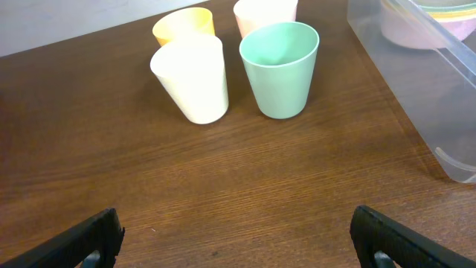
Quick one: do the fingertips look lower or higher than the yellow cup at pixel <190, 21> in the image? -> In the image, the fingertips appear lower than the yellow cup at pixel <190, 21>.
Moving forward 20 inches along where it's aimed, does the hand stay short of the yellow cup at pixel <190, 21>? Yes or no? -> no
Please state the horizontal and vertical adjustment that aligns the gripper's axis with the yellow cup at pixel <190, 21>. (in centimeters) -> Go 6.6 centimeters left and 6.7 centimeters up.
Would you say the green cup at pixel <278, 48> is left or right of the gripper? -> Right, no doubt.
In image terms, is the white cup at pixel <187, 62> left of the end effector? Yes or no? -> yes
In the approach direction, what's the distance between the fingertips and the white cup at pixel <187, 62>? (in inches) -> Something like 8.6 inches.
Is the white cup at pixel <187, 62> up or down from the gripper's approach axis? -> Move up.
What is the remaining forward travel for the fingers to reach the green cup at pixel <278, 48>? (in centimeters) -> Around 21.8 centimeters forward.
